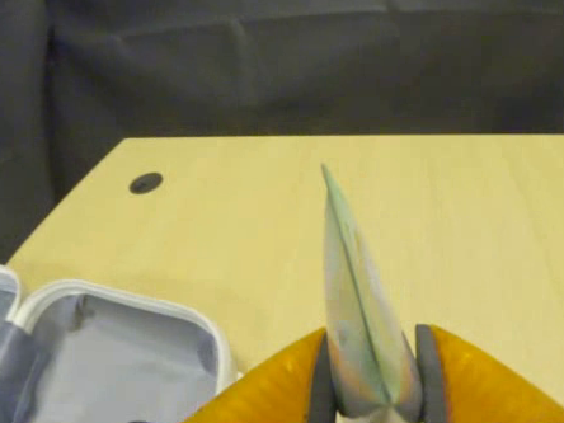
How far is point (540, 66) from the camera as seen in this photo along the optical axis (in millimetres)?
639

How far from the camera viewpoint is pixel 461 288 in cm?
38.9

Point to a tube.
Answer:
[356, 301]

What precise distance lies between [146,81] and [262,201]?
23.03 inches

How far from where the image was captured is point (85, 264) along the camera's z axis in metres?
0.530

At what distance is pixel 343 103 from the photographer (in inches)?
32.62

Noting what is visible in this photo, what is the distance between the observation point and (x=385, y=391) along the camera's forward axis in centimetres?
9.6

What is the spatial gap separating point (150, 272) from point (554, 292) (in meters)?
0.472

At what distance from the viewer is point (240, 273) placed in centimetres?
47.7

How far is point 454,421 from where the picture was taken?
0.082 metres

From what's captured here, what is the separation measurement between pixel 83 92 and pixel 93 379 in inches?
37.45

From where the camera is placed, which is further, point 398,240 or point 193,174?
point 193,174

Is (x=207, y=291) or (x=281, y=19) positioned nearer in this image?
(x=207, y=291)

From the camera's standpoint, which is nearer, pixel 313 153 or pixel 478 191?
pixel 478 191

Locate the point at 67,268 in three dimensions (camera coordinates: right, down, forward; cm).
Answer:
(-31.3, 10.2, 52.6)

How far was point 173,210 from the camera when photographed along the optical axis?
604 millimetres

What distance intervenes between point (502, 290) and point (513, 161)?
0.289 metres

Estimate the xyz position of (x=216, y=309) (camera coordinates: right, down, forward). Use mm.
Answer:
(-76, 123, 437)
